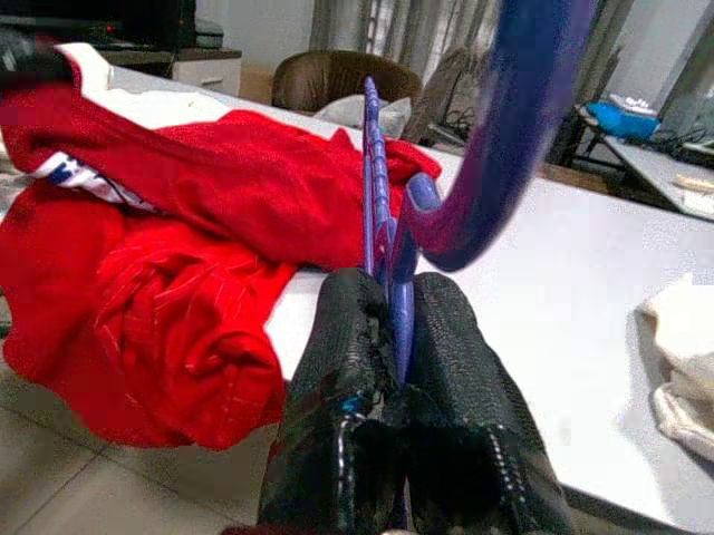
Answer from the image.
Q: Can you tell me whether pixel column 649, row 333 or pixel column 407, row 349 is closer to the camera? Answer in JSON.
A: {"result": "pixel column 407, row 349"}
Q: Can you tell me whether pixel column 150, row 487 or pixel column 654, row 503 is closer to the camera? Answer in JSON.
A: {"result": "pixel column 654, row 503"}
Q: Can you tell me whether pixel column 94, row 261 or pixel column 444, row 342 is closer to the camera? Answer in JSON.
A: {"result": "pixel column 444, row 342"}
